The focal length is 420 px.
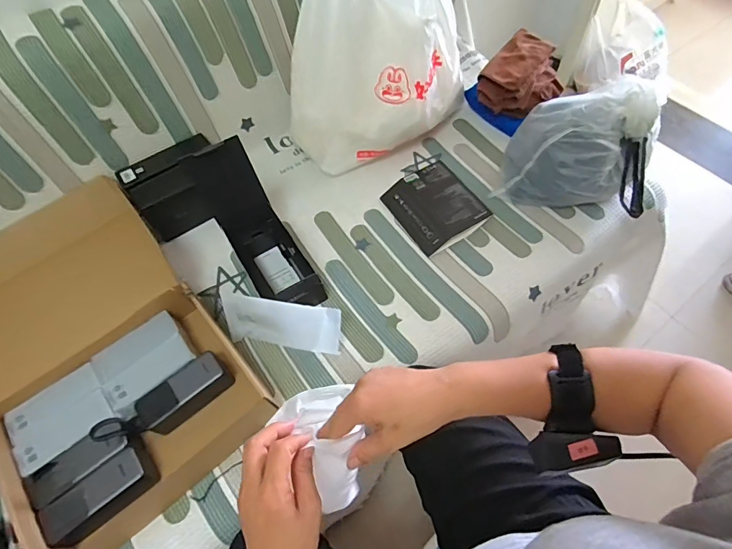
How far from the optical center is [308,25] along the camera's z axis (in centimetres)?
77.8

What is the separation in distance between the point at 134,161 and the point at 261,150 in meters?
0.25

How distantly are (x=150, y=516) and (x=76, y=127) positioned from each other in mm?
667

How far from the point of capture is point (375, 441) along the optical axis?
375 mm

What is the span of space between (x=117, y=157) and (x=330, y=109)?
0.42 m

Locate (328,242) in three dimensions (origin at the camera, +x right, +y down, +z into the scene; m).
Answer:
(-0.072, -0.063, 0.852)

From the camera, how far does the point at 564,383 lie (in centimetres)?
34.2

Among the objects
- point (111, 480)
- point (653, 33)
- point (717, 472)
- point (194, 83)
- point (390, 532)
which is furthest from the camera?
point (653, 33)

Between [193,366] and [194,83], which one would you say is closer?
[193,366]

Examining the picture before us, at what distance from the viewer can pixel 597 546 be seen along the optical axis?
26.2 centimetres

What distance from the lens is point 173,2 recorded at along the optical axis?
0.79 m

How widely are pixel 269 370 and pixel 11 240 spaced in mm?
602

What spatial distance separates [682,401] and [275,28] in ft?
3.06

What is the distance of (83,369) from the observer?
722 mm

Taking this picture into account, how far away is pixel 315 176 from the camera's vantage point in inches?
37.67

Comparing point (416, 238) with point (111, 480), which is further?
point (416, 238)

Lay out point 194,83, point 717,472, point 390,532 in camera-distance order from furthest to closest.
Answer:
point 390,532 → point 194,83 → point 717,472

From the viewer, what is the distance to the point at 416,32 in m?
0.72

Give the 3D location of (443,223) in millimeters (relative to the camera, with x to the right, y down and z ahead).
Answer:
(152, -98, 813)

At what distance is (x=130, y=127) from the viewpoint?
0.85 meters

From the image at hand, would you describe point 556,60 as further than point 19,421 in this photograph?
Yes

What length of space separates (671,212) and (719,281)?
53.7cm

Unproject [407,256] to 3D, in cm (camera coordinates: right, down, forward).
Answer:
(8.2, -3.5, 80.9)
